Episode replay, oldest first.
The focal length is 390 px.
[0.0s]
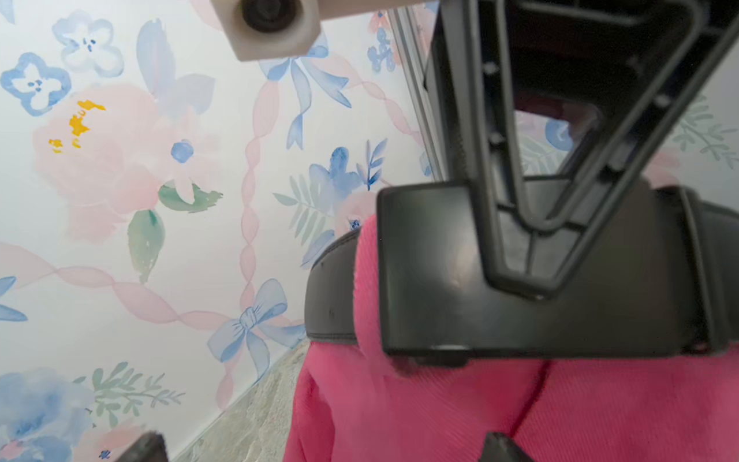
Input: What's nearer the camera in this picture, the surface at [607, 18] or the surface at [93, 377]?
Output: surface at [607, 18]
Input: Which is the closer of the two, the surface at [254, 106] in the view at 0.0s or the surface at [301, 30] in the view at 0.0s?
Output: surface at [301, 30] in the view at 0.0s
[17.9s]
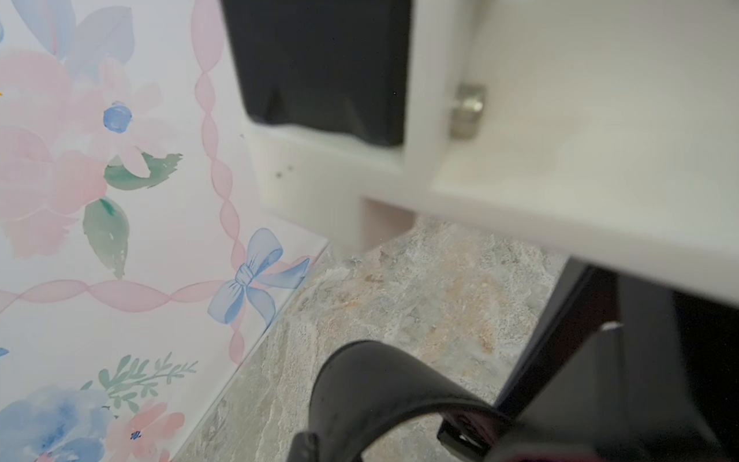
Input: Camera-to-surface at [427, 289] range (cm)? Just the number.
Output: 50.0
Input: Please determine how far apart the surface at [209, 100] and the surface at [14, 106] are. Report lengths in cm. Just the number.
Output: 19.9
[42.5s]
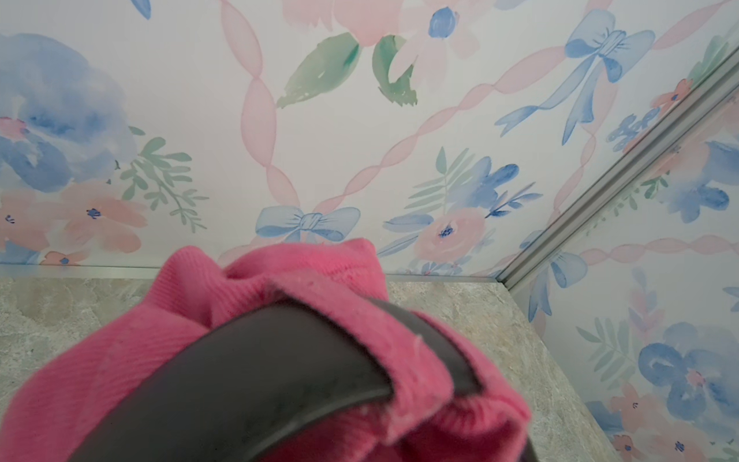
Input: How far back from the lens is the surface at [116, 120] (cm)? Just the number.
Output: 30.4
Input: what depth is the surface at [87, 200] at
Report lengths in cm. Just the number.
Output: 33.9
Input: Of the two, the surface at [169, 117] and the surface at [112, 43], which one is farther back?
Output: surface at [169, 117]
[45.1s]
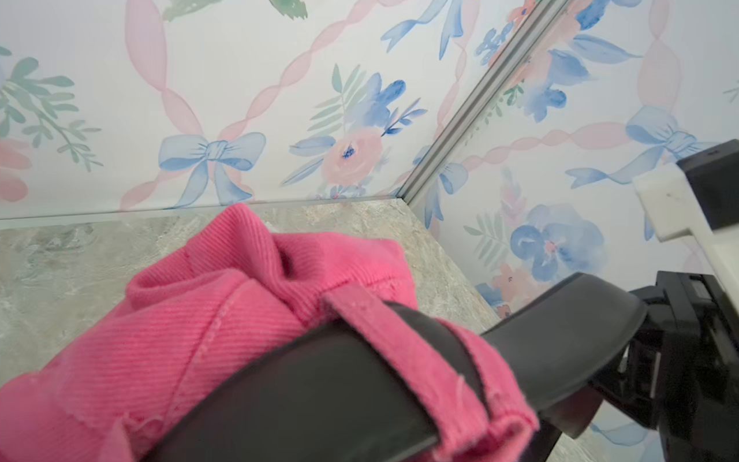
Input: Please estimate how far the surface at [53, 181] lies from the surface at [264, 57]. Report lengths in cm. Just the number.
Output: 25.7
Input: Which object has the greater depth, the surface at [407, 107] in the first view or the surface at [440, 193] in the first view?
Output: surface at [407, 107] in the first view
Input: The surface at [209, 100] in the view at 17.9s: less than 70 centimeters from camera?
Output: Yes
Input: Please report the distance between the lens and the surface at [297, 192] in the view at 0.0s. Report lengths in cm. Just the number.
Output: 64.1
